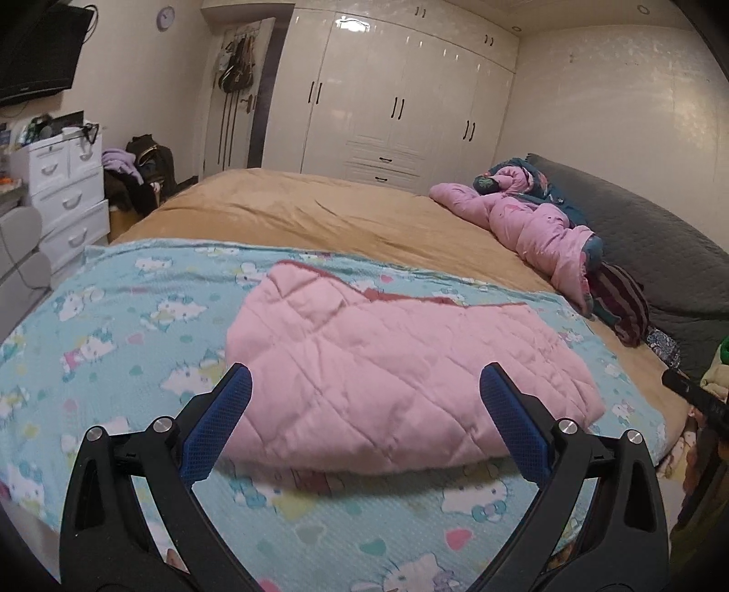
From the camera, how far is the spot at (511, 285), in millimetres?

846 millimetres

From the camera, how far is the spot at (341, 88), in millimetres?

2109 millimetres

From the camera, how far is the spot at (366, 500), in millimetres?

239 millimetres

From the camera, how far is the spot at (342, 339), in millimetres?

332 millimetres

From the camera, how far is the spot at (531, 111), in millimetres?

1988 millimetres

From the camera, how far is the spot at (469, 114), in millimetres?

2359 millimetres

